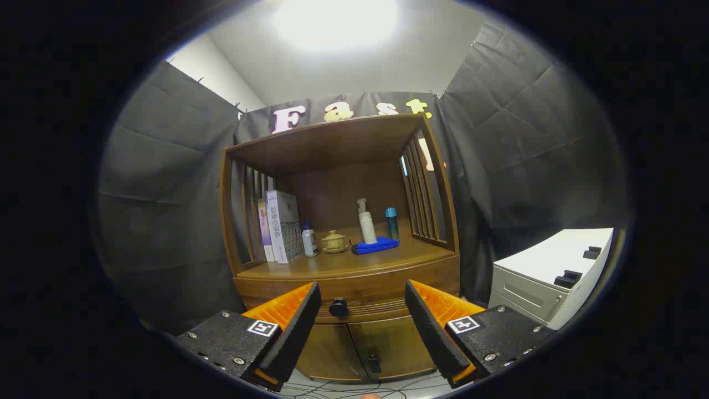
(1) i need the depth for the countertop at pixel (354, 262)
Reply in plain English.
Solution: The countertop at pixel (354, 262) sits about 0.429 m away.
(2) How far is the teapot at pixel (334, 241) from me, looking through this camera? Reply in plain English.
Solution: That's 0.574 m.
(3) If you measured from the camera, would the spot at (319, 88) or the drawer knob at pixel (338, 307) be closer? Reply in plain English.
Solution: That's the drawer knob at pixel (338, 307).
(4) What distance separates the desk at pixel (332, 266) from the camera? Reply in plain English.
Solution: 0.423 m.
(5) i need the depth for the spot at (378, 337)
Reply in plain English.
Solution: I'd estimate 0.319 m.
